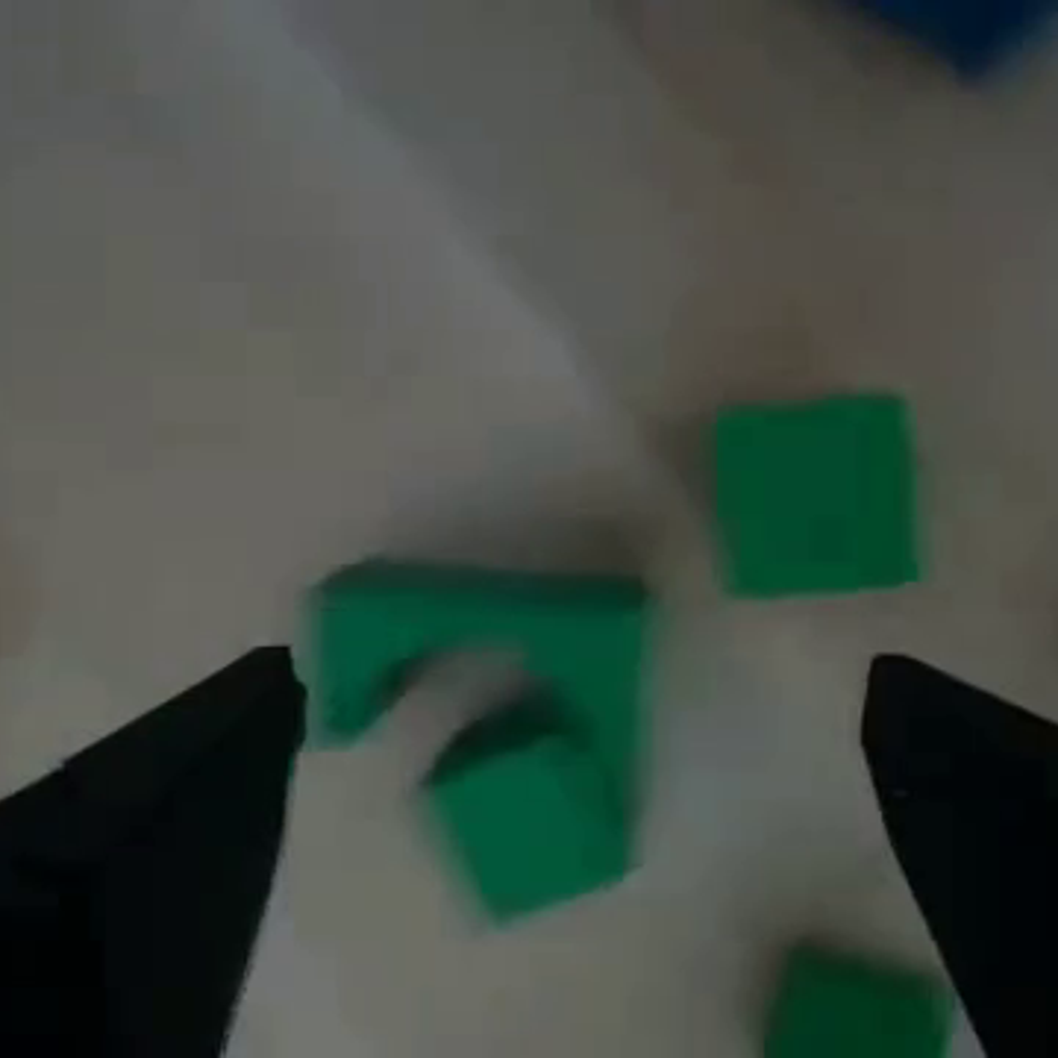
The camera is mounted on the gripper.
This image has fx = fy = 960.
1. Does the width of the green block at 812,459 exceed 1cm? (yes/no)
yes
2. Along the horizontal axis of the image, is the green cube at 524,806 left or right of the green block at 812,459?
left
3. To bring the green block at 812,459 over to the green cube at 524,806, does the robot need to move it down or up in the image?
down
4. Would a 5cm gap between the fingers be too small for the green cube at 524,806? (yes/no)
no
